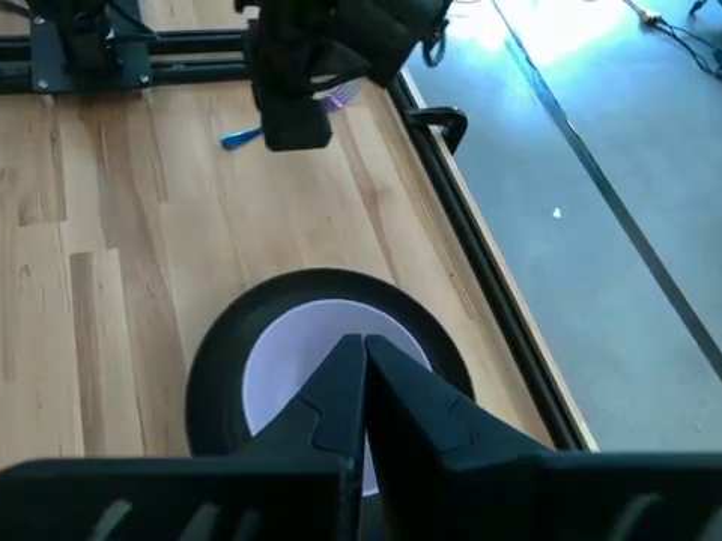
Of pixel <33, 191> and pixel <48, 350>, which sits deeper in the scene? Reply in plain English.
Pixel <33, 191> is the more distant one.

Please report the distance between the lens and pixel <166, 411>. Report lengths in cm. Reply in plain English.
That's 40.5 cm.

Need the closer of pixel <576, 39> and pixel <627, 391> to the camera. Reply in plain English.
Pixel <627, 391> is nearer.

Which of pixel <253, 235> and pixel <479, 438> is at the front, depth-wise? Reply in plain English.
Should be pixel <479, 438>.

How far is it from pixel <33, 191> over to pixel <627, 391> (cm)? Reply in plain English.
Straight line: 173.1 cm.

